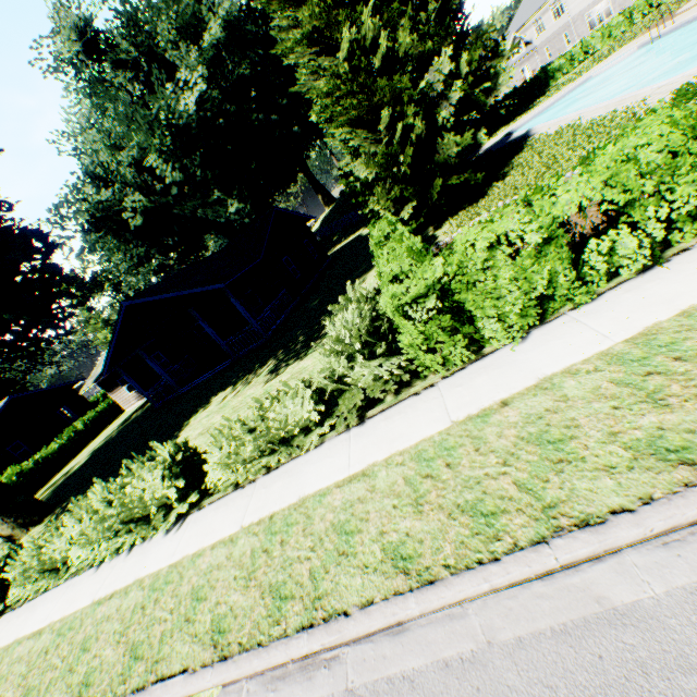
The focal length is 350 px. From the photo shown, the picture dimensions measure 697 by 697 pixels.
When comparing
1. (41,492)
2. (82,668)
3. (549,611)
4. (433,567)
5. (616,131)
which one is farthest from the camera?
(41,492)

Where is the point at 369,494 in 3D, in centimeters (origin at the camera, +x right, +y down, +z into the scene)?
(29, 199, 473)

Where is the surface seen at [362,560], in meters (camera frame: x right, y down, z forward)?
(0.16, 2.42, 3.98)

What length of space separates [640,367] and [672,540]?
1878mm

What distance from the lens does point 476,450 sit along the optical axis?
4.26m

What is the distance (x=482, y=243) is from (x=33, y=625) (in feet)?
39.5

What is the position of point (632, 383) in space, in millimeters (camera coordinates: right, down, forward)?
(3032, 378, 3725)

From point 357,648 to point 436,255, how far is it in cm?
1137

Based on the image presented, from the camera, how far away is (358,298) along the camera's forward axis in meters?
8.65

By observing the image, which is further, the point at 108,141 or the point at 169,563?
the point at 108,141

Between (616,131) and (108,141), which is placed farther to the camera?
(108,141)

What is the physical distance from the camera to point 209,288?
16.8 m

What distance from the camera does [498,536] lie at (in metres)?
3.29

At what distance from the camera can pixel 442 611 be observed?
10.4ft

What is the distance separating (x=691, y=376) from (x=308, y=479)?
5.11 m

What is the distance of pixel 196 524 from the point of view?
6.97 m

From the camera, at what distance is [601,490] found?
10.1 ft

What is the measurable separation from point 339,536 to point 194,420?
11457 millimetres

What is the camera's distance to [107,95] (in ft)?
93.1

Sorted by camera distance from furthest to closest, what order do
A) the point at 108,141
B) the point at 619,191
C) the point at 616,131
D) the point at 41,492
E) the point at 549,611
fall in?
the point at 108,141, the point at 41,492, the point at 616,131, the point at 619,191, the point at 549,611

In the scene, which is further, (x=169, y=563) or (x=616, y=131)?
(x=616, y=131)

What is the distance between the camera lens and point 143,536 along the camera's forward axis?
8.00 m

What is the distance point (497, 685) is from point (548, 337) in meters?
4.14
